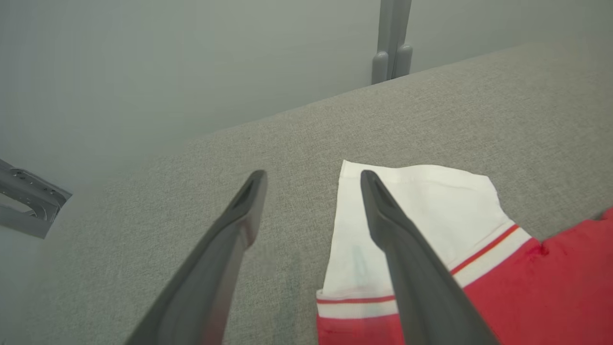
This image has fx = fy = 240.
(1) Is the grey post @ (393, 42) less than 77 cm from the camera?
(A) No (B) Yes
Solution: B
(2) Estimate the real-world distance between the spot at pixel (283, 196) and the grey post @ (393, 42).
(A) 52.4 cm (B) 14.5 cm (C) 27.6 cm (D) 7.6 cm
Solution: A
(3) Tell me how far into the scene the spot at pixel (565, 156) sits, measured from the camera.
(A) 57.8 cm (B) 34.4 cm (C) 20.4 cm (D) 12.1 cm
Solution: C
